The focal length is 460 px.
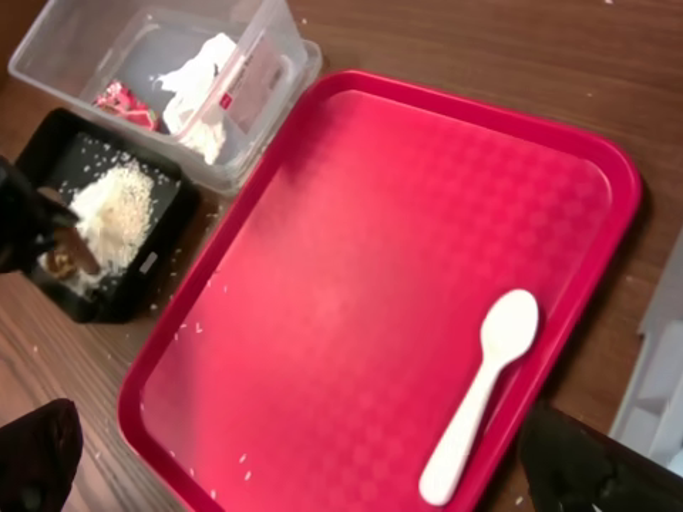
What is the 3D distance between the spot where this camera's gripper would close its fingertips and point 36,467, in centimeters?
4.8

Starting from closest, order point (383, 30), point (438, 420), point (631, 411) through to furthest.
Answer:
point (631, 411)
point (438, 420)
point (383, 30)

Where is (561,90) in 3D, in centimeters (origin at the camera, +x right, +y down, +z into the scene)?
(18.0, -13.7, 39.5)

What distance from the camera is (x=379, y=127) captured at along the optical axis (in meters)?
0.434

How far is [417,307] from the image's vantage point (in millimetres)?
368

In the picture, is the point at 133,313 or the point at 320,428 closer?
the point at 320,428

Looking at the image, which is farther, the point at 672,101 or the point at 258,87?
the point at 258,87

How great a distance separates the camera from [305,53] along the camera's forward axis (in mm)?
467

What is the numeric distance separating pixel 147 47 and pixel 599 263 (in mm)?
570

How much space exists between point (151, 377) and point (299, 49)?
1.149 ft

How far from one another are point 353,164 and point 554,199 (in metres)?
0.169

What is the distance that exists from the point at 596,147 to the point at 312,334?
0.260 m

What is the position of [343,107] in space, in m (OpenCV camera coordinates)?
(0.001, -0.146, 0.453)

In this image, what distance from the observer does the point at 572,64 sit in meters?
0.400

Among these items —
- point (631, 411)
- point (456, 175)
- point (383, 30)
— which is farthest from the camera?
point (383, 30)

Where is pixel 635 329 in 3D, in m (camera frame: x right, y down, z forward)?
(0.195, 0.049, 0.324)

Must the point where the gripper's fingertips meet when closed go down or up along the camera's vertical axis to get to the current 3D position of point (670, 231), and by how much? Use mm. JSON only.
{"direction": "up", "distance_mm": 52}

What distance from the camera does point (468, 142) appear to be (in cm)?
40.1

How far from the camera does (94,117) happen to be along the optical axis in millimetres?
547

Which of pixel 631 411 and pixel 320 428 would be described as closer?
pixel 631 411

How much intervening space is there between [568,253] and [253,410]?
273 millimetres

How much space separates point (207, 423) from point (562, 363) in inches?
11.16

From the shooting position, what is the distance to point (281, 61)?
43.6 cm

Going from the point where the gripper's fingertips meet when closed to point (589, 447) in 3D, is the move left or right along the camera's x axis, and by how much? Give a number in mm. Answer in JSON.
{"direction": "right", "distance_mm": 48}

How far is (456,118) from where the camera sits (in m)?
0.412

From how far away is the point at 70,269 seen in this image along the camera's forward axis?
0.483 metres

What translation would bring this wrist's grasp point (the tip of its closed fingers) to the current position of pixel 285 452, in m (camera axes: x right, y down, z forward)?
(-0.036, 0.122, 0.269)
